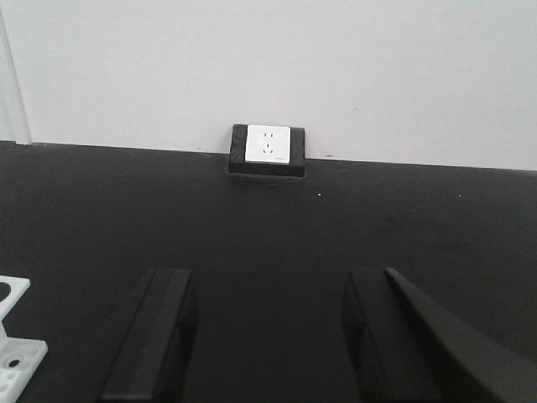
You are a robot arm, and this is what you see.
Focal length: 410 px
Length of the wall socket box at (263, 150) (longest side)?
5.7 inches
